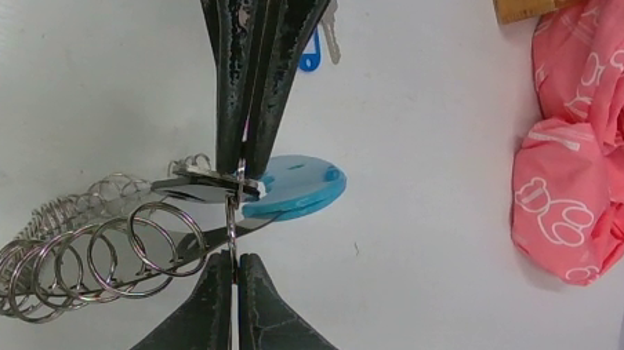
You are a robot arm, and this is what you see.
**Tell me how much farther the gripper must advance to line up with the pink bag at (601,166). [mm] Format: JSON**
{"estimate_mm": 206}

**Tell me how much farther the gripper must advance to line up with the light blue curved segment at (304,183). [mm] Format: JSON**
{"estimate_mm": 31}

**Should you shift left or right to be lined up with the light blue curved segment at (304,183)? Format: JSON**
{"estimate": "right"}

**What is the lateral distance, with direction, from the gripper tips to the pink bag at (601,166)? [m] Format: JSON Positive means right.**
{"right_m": 0.284}

